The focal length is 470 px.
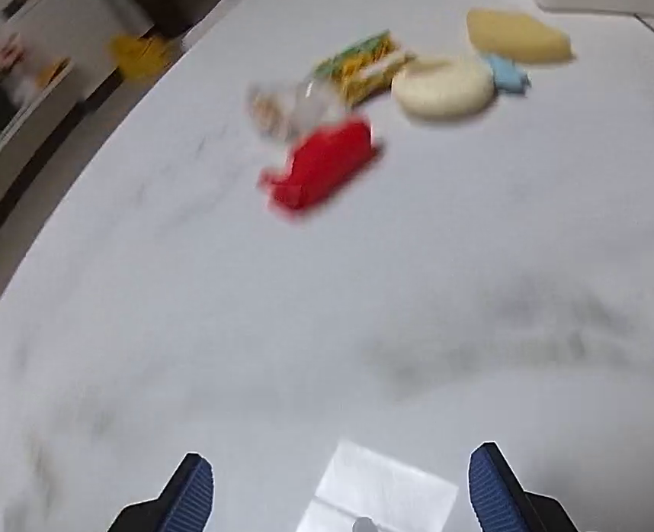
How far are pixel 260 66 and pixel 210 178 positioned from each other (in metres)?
0.15

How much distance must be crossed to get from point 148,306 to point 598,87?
324 mm

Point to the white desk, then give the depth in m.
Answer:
(489,285), 0.205 m

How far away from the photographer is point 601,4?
30.4cm

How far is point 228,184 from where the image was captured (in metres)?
0.31

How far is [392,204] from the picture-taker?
252 mm

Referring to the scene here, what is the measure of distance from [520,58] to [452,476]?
0.914 feet

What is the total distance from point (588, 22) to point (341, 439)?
371 millimetres

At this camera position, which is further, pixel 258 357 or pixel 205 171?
pixel 205 171

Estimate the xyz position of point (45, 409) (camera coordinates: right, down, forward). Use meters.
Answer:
(-0.189, 0.087, 0.260)

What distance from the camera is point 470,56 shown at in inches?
12.46

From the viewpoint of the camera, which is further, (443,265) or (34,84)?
(34,84)

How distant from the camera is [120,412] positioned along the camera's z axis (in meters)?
0.24

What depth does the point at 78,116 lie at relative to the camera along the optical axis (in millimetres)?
2409

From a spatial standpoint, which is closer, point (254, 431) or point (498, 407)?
point (498, 407)

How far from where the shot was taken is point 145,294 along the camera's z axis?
28.1 centimetres

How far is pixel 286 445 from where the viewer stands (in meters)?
0.19

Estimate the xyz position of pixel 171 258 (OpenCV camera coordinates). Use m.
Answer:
(-0.099, -0.007, 0.290)
